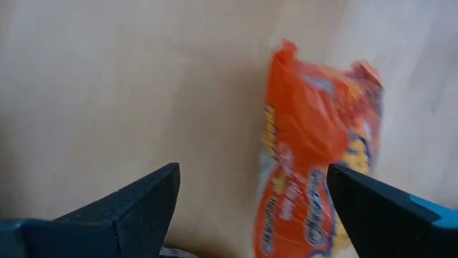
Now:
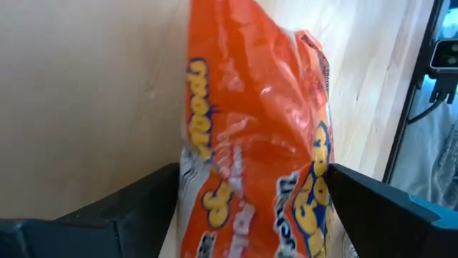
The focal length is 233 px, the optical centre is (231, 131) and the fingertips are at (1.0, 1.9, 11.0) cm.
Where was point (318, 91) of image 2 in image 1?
[357, 114]
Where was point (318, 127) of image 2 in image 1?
[353, 141]
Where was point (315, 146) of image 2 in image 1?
[348, 154]
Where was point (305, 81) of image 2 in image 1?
[340, 111]
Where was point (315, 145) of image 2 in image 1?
[349, 154]
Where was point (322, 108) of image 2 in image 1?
[361, 126]
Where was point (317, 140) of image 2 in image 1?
[352, 150]
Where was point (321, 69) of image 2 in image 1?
[368, 94]
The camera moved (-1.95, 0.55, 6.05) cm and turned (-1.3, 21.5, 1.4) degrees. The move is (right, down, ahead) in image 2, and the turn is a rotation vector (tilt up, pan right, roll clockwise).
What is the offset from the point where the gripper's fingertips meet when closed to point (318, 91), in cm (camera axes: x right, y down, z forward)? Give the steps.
Match in image 1: (357, 114)
Lens distortion: small
Corrected for the turn = (357, 114) rotated by (1.3, -21.5, -1.4) degrees = (259, 109)
Shift in x = 259 - 318 = -59 px
Pixels from centre = 259 - 231 = 28 px
Depth = (focal length · move right - pixels from centre · move ahead) / shift = (233 · (-1.95) - 28 · 6.05) / (-59) = (-454.35 - 169.4) / (-59) = -623.75 / (-59) = 10.6 cm
Right of the camera = (x - centre x) · depth / focal length = (318 - 231) · 10.6 / 233 = 4.0 cm
Down from the camera = (y - centre y) · depth / focal length = (91 - 131) · 10.6 / 233 = -1.8 cm
Offset = (right, down, depth) - fingertips = (4.0, -1.8, 10.6) - (1.0, 1.9, 11.0) = (3.0, -3.7, -0.4) cm
Between the fingers? no
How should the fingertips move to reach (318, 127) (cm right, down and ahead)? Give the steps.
Match in image 1: (353, 141)
Lens distortion: small
Corrected for the turn = (353, 141) rotated by (1.3, -21.5, -1.4) degrees = (256, 133)
Shift in x = 256 - 318 = -62 px
Pixels from centre = 256 - 231 = 25 px
Depth = (focal length · move right - pixels from centre · move ahead) / shift = (233 · (-1.95) - 25 · 6.05) / (-62) = (-454.35 - 151.25) / (-62) = -605.6 / (-62) = 9.8 cm
Right of the camera = (x - centre x) · depth / focal length = (318 - 231) · 9.8 / 233 = 3.7 cm
Down from the camera = (y - centre y) · depth / focal length = (127 - 131) · 9.8 / 233 = -0.2 cm
Offset = (right, down, depth) - fingertips = (3.7, -0.2, 9.8) - (1.0, 1.9, 11.0) = (2.7, -2.1, -1.2) cm
Between the fingers? no
